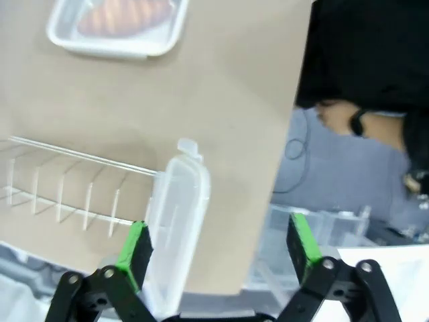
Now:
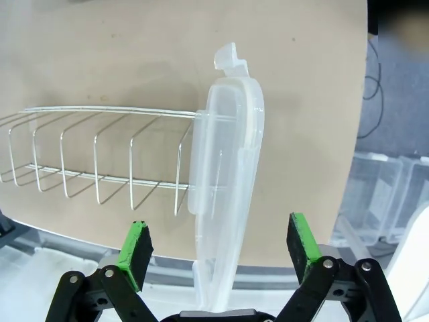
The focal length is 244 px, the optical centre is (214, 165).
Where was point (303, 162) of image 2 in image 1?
[229, 214]
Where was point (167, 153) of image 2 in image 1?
[131, 199]
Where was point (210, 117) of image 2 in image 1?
[166, 178]
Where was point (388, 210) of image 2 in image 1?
hidden
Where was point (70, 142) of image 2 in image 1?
[51, 177]
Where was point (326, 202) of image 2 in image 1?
[245, 245]
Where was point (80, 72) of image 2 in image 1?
[70, 122]
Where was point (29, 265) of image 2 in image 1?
out of view
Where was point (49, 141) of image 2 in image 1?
[31, 171]
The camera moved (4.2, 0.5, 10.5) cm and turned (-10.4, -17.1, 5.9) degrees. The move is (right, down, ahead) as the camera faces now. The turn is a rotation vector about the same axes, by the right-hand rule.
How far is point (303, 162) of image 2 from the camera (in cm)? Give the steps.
Same point in image 1: (229, 214)
Lens distortion: small
Without the rotation = (229, 214) rotated by (10.4, 17.1, -5.9) degrees = (308, 165)
Shift in x = 308 - 303 = 5 px, too small to triangulate
Depth ≈ 28.1 cm
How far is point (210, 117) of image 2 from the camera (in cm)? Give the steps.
Same point in image 1: (166, 178)
Lens distortion: small
Without the rotation = (166, 178) rotated by (10.4, 17.1, -5.9) degrees = (239, 134)
Shift in x = 239 - 210 = 29 px
Pixels from centre = 239 - 214 = 25 px
Depth = (focal length · move right - pixels from centre · move ahead) / shift = (244 · 4.2 - 25 · 10.5) / 29 = (1024.8 - 262.5) / 29 = 762.3 / 29 = 26.3 cm
